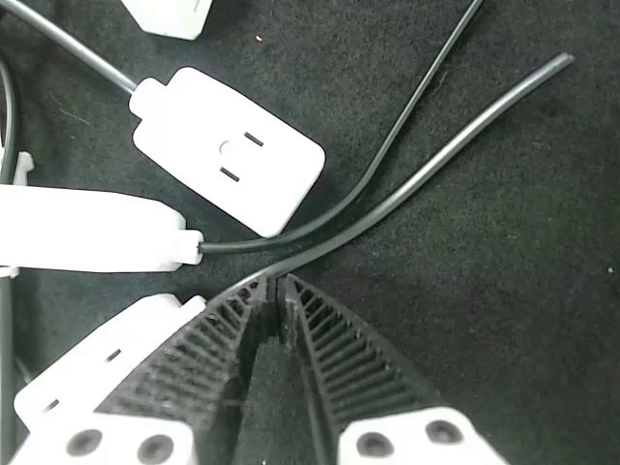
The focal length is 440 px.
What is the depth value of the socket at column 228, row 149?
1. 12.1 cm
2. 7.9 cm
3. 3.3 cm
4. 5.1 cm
1. 12.1 cm
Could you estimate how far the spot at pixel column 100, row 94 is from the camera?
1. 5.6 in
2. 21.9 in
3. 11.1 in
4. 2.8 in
1. 5.6 in
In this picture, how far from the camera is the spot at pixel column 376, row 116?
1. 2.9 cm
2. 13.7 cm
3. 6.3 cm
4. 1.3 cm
2. 13.7 cm
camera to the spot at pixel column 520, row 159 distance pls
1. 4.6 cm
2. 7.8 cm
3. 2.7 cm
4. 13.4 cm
4. 13.4 cm
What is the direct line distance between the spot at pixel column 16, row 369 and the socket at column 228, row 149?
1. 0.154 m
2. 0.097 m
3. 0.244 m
2. 0.097 m
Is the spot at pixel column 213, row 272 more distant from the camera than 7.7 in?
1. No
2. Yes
1. No
